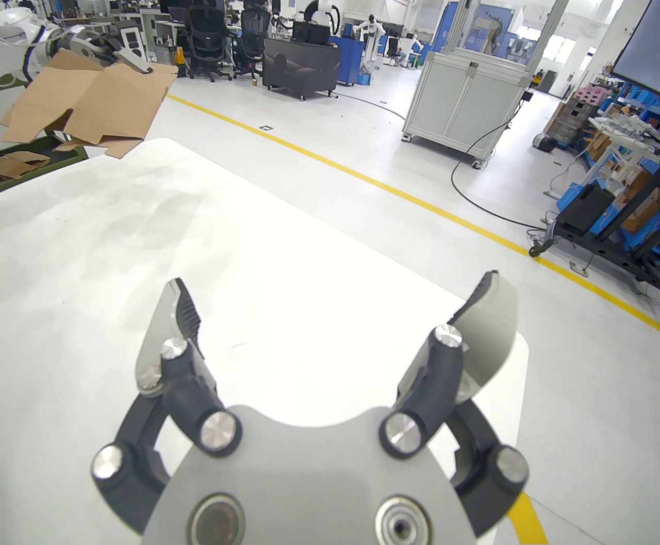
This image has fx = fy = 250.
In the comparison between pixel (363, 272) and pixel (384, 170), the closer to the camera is pixel (363, 272).
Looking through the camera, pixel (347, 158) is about 2.2m away.
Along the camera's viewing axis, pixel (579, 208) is 1.5m out.
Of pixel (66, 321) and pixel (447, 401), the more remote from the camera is pixel (66, 321).
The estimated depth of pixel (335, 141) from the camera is 2.5m.
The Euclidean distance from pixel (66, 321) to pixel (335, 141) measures 2.6m.
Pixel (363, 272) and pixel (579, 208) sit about 2.1m from each other.
